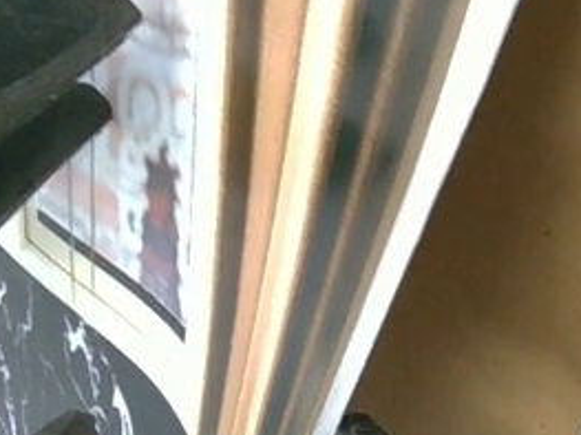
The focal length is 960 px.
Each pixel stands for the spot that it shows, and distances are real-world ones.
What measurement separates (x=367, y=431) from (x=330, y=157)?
0.081 meters

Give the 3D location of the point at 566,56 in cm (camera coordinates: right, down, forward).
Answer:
(4.3, -2.5, 15.3)

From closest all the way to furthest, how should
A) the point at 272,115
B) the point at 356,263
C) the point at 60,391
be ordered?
1. the point at 356,263
2. the point at 272,115
3. the point at 60,391

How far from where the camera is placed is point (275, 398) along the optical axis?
21.1 cm

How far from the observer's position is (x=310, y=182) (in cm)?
20.4

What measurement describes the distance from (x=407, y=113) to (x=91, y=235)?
166 mm

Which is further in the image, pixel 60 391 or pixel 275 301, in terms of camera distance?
pixel 60 391

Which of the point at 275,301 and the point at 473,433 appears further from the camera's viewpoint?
the point at 275,301

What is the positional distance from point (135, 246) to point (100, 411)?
3.56 inches

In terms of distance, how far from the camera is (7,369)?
0.433 m

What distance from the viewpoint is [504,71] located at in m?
0.164

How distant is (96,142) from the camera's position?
0.974 ft

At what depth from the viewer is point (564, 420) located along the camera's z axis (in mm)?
168

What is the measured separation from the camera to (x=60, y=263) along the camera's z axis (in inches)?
13.41

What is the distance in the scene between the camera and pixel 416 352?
7.73 inches

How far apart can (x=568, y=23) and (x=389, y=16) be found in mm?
36

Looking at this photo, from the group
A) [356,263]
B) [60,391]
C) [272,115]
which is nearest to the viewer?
[356,263]

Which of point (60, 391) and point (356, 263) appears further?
point (60, 391)

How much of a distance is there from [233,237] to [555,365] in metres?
0.098

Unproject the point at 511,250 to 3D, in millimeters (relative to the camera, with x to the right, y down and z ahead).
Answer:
(39, 6, 170)

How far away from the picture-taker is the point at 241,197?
0.772ft

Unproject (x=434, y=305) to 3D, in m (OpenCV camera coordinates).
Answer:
(0.028, 0.018, 0.190)
